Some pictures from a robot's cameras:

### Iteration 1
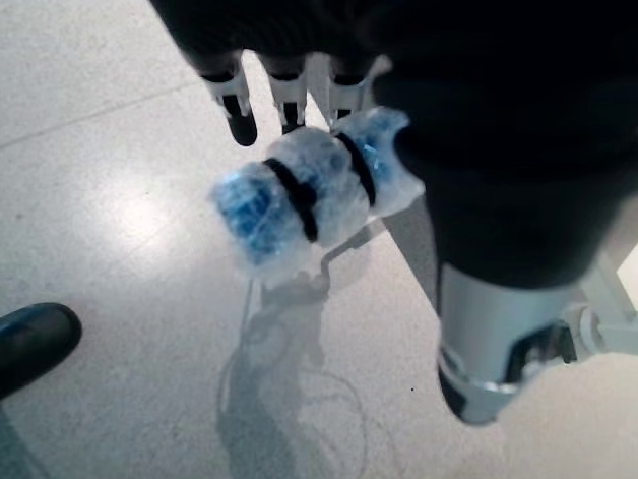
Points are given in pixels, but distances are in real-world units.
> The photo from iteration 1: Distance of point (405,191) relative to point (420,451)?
44.8cm

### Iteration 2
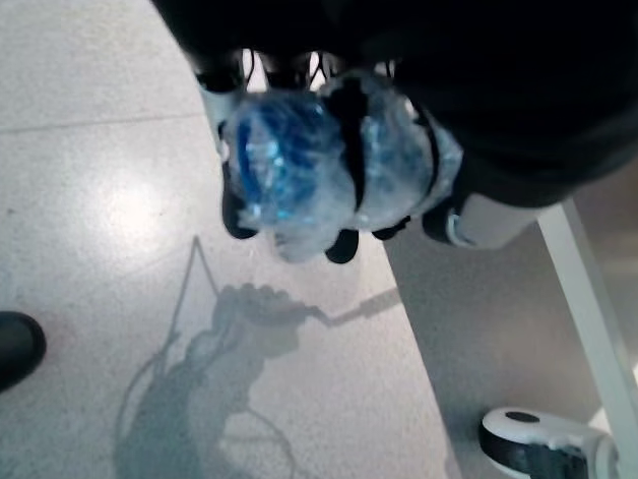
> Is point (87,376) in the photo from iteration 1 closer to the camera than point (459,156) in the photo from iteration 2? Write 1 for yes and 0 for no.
0
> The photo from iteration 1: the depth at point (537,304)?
7.3cm
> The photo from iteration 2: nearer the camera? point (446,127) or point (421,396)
point (446,127)
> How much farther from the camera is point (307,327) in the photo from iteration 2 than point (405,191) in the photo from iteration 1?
26.5cm
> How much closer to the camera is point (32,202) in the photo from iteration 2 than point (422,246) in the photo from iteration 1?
18.5cm
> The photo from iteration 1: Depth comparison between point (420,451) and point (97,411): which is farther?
point (420,451)
